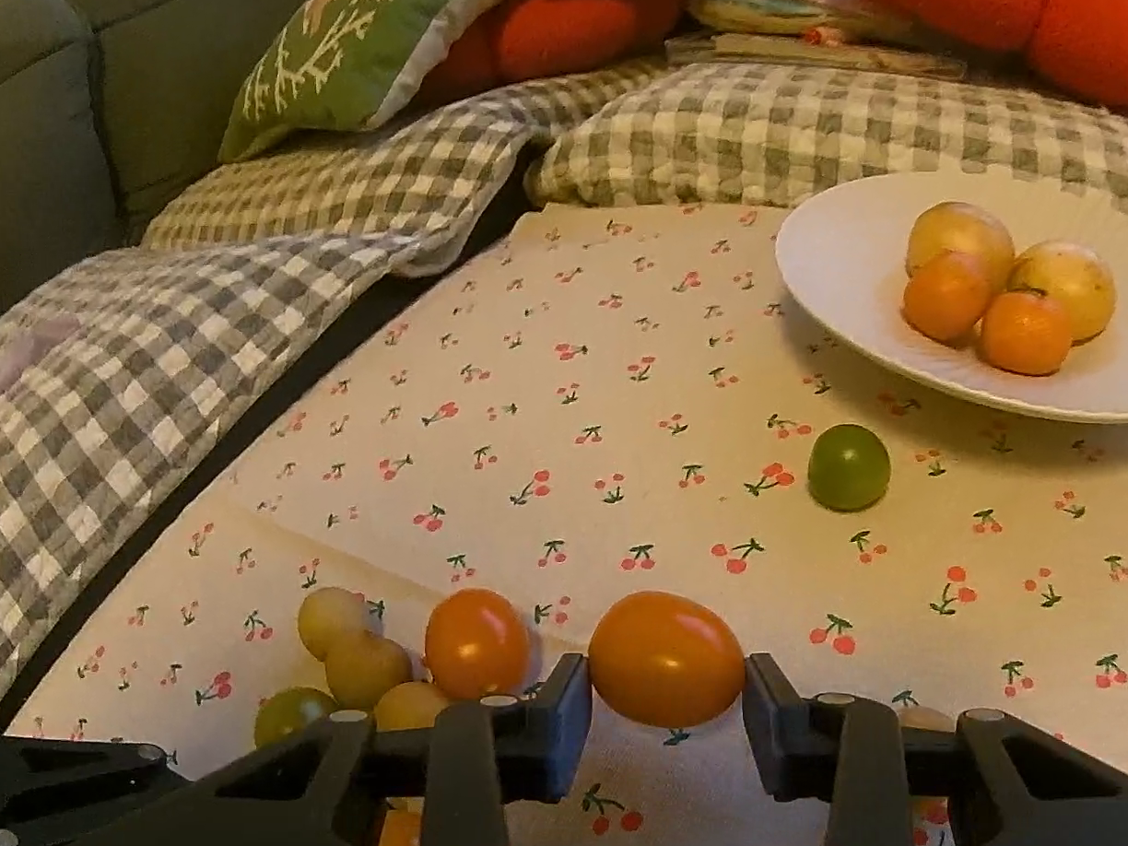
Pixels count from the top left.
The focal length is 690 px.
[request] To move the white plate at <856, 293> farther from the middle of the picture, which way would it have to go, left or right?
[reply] Right.
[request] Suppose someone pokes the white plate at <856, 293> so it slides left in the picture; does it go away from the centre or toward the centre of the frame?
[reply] Toward the centre.
